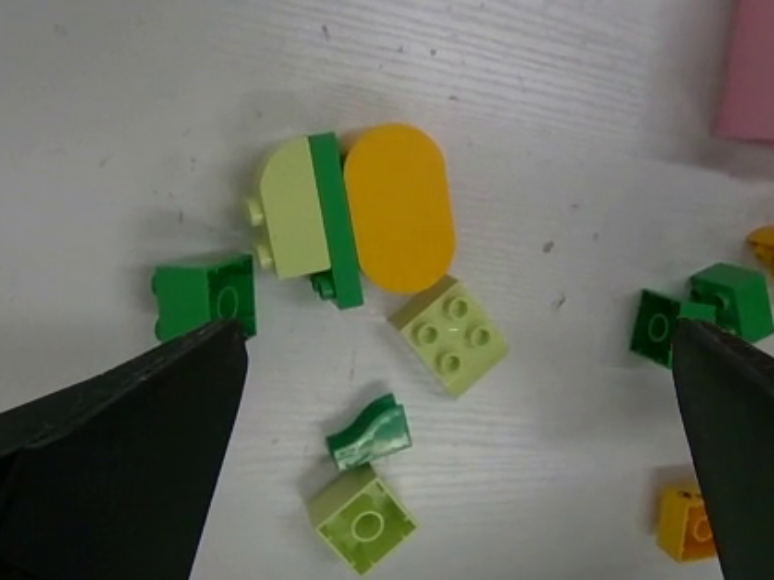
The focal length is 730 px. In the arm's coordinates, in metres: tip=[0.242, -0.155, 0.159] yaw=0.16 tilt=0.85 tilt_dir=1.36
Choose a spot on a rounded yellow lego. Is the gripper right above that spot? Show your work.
Rounded yellow lego: pixel (396, 174)
Spot straight below the gripper: (336, 268)
Error right in the picture ~ 0.022 m
Error up in the picture ~ 0.033 m
Picture right, in the arm's axes = (cos(yaw), sin(yaw)) = (cos(0.16), sin(0.16)) = (0.987, 0.159)
Picture up, in the arm's axes = (-sin(yaw), cos(yaw)) = (-0.159, 0.987)
Move = error right * picture right + error up * picture up = 0.022 * (0.987, 0.159) + 0.033 * (-0.159, 0.987) = (0.016, 0.036) m
New position = tip + move = (0.242, -0.155) + (0.016, 0.036) = (0.258, -0.119) m
Length of the move = sqrt(0.016**2 + 0.036**2) = 0.039 m
Lined up (within 0.02 m)? 0.039 >= 0.02, so no
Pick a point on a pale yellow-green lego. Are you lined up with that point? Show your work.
Pale yellow-green lego: pixel (285, 205)
Spot straight below the gripper: (336, 268)
Error right in the picture ~ -0.018 m
Error up in the picture ~ 0.022 m
Picture right, in the arm's axes = (cos(yaw), sin(yaw)) = (cos(0.16), sin(0.16)) = (0.987, 0.159)
Picture up, in the arm's axes = (-sin(yaw), cos(yaw)) = (-0.159, 0.987)
Move = error right * picture right + error up * picture up = -0.018 * (0.987, 0.159) + 0.022 * (-0.159, 0.987) = (-0.021, 0.019) m
New position = tip + move = (0.242, -0.155) + (-0.021, 0.019) = (0.221, -0.136) m
Length of the move = sqrt((-0.021)**2 + 0.019**2) = 0.028 m
Lined up (within 0.02 m)? 0.028 >= 0.02, so no
